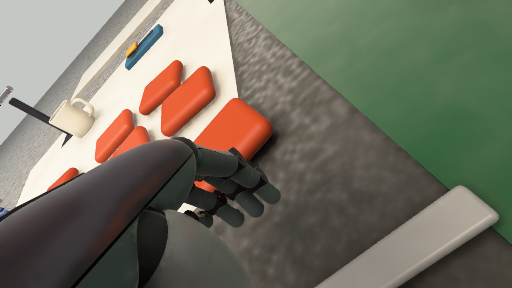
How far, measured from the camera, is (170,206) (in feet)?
0.312

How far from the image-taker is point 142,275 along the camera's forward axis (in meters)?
0.074

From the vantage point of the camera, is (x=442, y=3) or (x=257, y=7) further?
(x=257, y=7)

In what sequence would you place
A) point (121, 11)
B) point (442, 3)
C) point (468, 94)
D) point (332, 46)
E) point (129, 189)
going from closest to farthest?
point (129, 189) → point (468, 94) → point (442, 3) → point (332, 46) → point (121, 11)

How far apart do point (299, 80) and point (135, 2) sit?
2366 millimetres

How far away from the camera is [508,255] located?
158 millimetres

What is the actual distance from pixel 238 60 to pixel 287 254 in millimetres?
361

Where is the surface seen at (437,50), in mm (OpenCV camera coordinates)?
(157, -81, 251)

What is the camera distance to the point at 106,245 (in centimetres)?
6.5

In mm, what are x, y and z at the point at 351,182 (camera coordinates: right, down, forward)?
(80, 32, 242)

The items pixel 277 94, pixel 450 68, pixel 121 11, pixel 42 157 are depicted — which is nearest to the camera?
pixel 450 68

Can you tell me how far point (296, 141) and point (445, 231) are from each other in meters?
0.164

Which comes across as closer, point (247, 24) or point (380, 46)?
point (380, 46)

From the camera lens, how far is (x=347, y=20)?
0.357 metres

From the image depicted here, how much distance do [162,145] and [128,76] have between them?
0.958m

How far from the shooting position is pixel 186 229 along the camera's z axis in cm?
8.2

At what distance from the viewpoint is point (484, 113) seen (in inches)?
7.85

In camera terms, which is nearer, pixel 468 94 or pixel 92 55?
pixel 468 94

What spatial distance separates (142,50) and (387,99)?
91.5 cm

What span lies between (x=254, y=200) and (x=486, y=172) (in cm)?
15.2

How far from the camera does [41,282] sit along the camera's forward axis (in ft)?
0.172

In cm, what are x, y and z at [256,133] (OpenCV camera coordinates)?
(0.1, -1.1, 30.9)

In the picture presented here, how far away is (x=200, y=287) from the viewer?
0.255 ft
